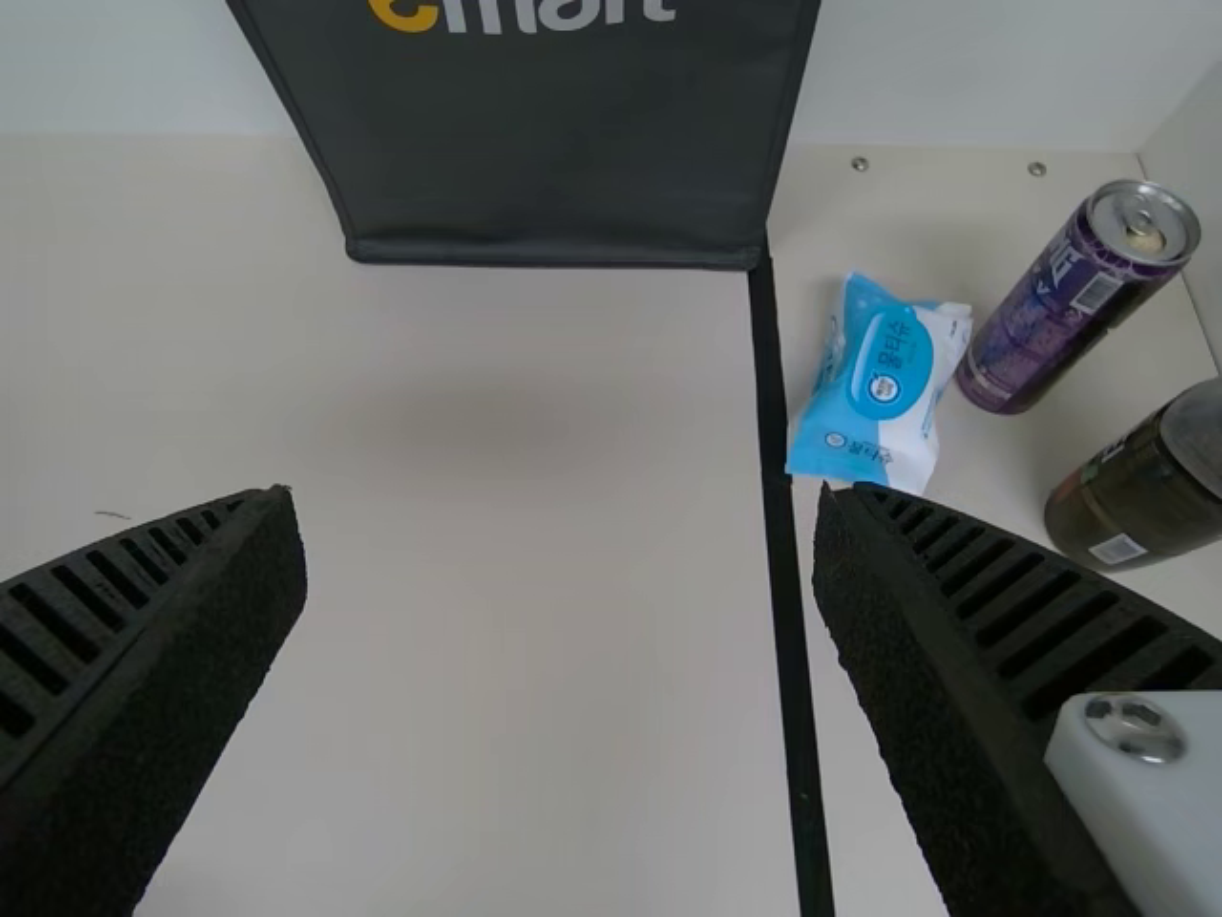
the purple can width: 53 millimetres
